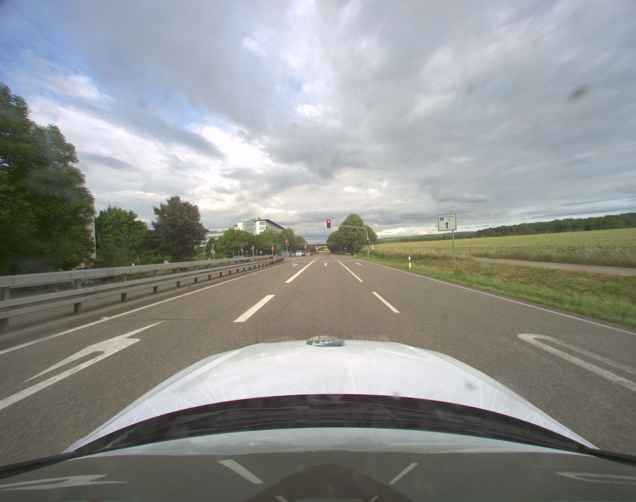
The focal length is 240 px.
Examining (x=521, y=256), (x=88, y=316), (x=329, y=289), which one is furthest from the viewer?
(x=521, y=256)

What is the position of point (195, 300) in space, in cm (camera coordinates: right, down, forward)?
(-410, 163, 770)

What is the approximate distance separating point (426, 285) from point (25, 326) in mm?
11672

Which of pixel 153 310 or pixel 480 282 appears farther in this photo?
pixel 480 282

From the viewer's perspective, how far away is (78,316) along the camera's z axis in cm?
560

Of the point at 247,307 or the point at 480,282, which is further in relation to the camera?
the point at 480,282

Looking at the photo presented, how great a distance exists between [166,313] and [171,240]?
2737 centimetres

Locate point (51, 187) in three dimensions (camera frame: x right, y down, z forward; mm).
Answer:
(-15024, -3387, 13206)

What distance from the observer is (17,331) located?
178 inches

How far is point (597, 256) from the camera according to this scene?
1263 centimetres

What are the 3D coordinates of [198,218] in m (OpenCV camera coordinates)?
(-16.25, -4.09, 31.11)

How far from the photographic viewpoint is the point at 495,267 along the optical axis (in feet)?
46.3

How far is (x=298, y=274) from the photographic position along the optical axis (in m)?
15.6

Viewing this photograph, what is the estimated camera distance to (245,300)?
7602 millimetres

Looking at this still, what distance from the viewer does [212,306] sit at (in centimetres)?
682

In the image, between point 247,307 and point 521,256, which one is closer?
point 247,307

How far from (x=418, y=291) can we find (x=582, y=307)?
4006mm

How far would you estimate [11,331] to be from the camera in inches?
181

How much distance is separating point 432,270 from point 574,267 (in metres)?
6.90

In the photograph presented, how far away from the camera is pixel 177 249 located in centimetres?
2886

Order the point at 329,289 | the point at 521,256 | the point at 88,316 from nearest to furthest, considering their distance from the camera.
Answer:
the point at 88,316
the point at 329,289
the point at 521,256

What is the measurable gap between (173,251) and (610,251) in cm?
3660

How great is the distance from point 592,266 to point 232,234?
78138 mm
